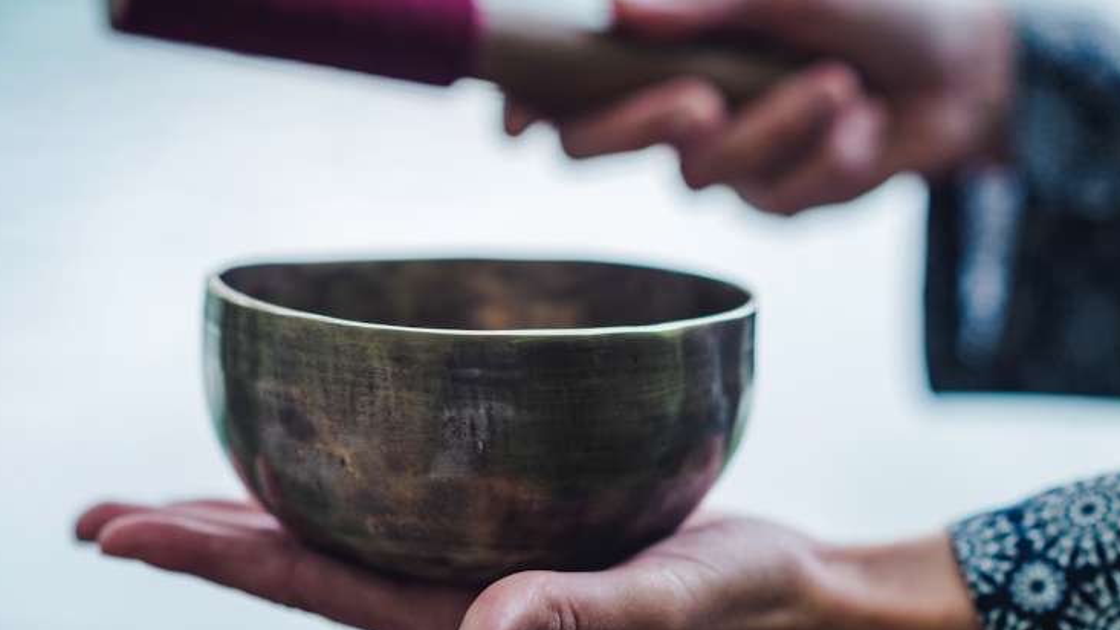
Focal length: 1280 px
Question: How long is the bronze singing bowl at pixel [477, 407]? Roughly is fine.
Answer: 5 inches

